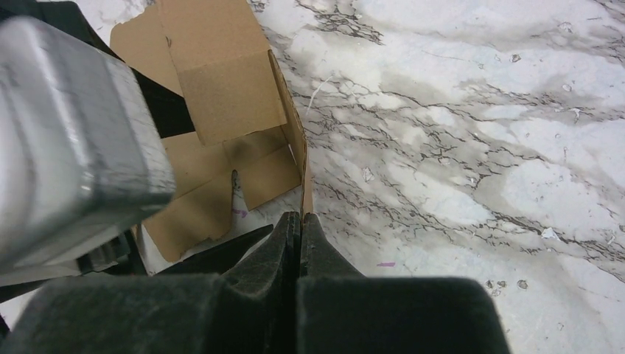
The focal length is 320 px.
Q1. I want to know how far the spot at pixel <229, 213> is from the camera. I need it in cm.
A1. 24.7 cm

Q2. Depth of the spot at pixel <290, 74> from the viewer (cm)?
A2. 27.8 cm

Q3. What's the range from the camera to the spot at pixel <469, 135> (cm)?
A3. 23.2 cm

